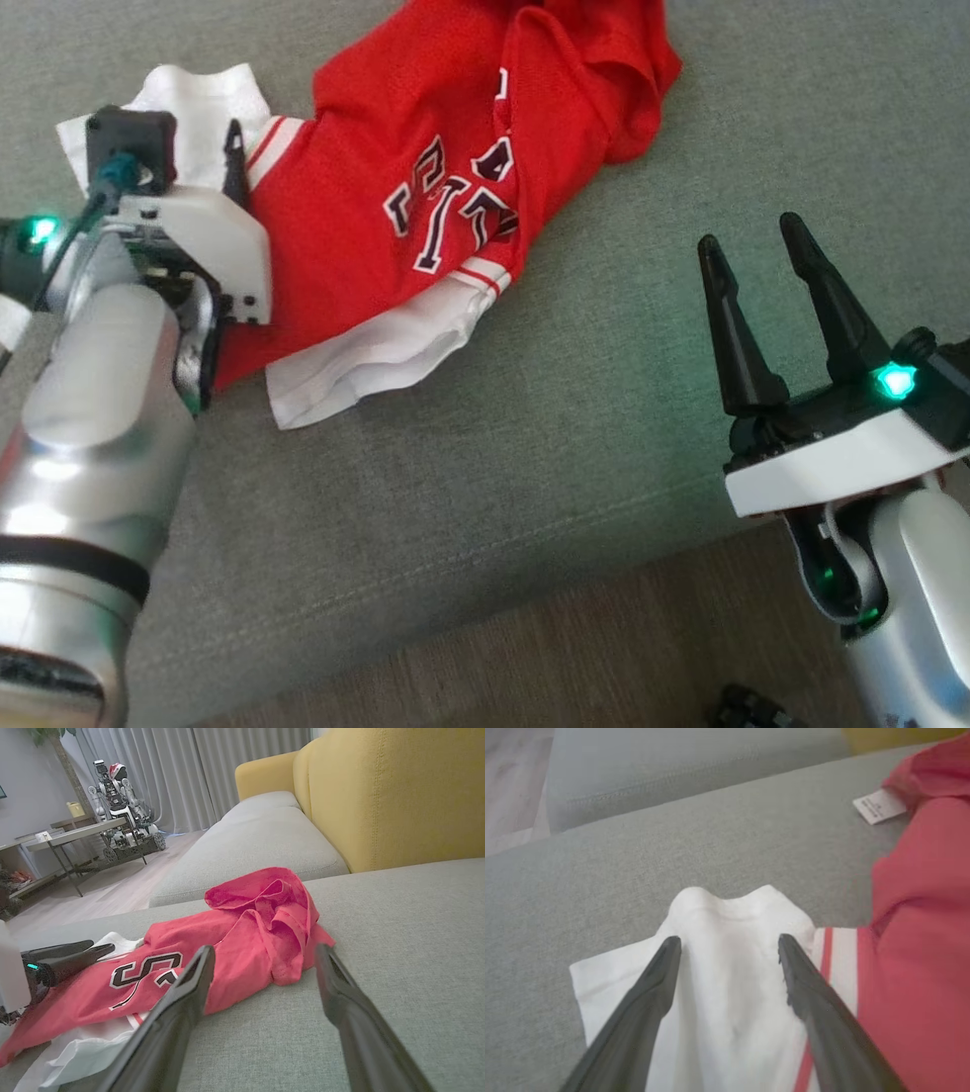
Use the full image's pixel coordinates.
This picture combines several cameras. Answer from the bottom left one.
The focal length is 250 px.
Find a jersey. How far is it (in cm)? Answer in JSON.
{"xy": [245, 941], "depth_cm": 25.8}
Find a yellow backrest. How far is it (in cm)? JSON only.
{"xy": [391, 793], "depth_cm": 47.5}
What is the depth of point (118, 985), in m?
0.216
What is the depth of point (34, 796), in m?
2.424
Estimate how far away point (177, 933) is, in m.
0.266
